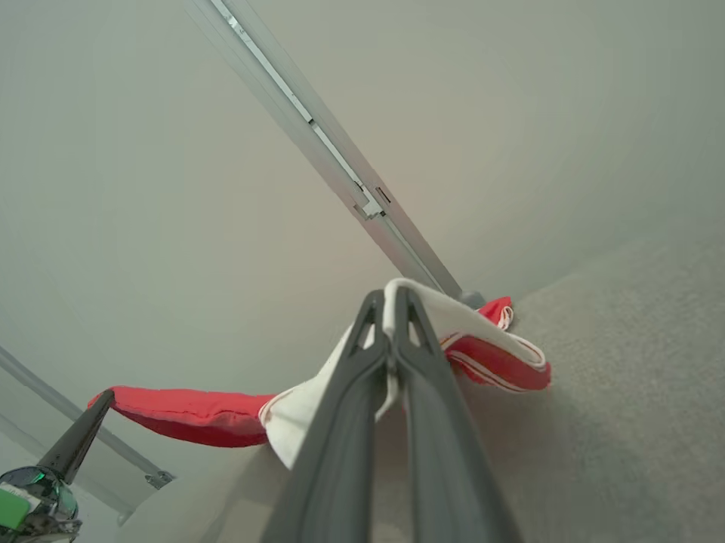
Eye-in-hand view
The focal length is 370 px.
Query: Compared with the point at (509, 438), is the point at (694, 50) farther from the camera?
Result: Yes.
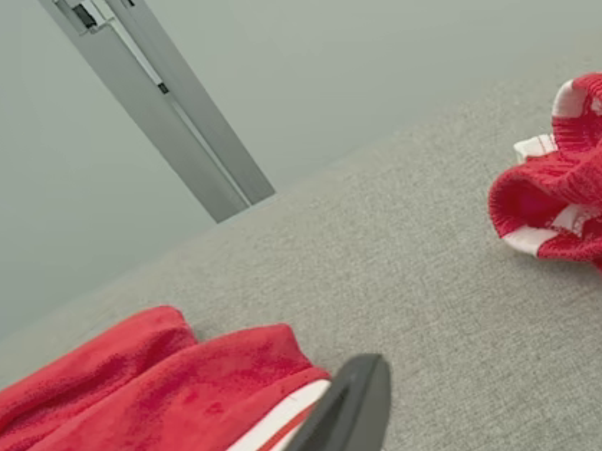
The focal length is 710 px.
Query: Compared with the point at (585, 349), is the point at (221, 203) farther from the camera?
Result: Yes.
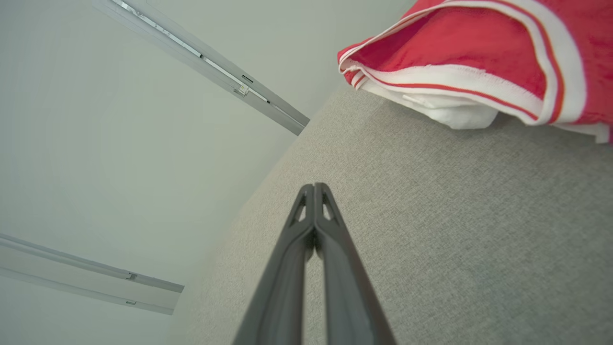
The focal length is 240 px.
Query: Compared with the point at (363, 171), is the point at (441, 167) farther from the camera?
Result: No.
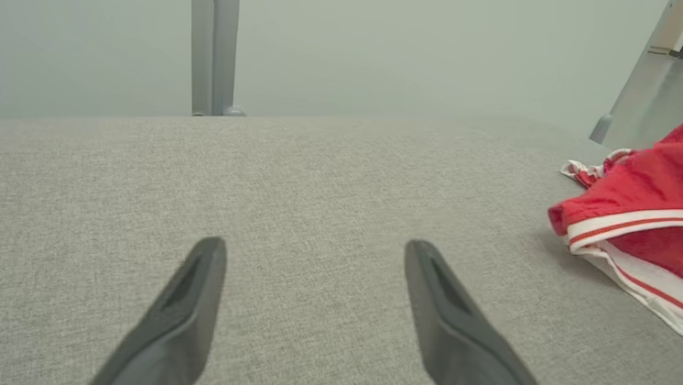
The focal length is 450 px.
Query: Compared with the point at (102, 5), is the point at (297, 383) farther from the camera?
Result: No.
